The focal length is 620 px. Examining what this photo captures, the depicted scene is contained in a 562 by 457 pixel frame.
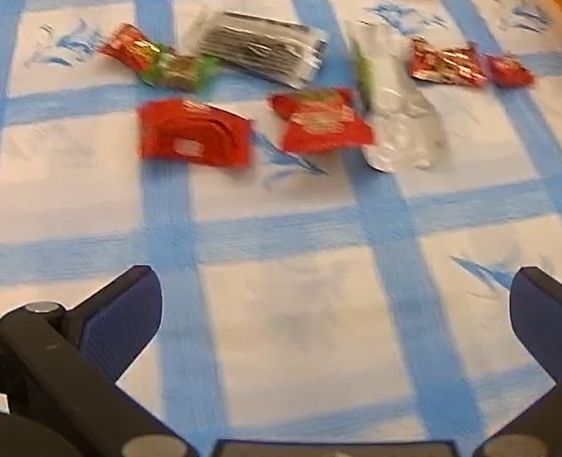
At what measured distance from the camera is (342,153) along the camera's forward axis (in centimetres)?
36.5

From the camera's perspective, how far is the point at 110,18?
42.2 centimetres

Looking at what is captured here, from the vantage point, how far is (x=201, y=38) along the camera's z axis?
39.1cm

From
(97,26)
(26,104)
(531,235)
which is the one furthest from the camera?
(97,26)

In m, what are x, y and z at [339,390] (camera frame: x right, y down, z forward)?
(0.026, 0.078, 0.287)

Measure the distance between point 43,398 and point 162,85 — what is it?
32.7cm

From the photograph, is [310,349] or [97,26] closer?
[310,349]

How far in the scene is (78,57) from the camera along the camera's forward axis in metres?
0.399

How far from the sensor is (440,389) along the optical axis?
288mm

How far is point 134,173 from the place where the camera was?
34.9cm

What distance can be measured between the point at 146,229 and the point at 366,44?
18.7 cm

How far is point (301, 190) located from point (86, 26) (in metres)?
0.207

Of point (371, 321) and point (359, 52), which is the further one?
point (359, 52)

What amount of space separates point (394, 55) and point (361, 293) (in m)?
0.183

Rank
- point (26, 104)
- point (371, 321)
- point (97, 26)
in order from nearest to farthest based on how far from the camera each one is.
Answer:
point (371, 321)
point (26, 104)
point (97, 26)

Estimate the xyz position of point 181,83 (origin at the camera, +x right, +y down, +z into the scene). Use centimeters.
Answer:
(-6.4, -9.0, 38.0)

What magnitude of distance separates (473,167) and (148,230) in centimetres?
19.7

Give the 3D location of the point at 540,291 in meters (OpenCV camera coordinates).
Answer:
(0.053, 0.014, 0.120)

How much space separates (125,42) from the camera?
38.2 centimetres

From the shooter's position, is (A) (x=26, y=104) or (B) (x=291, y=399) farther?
(A) (x=26, y=104)

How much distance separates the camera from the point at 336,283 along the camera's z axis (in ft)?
1.044

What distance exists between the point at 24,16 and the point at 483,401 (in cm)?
40.4

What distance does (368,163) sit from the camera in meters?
0.362
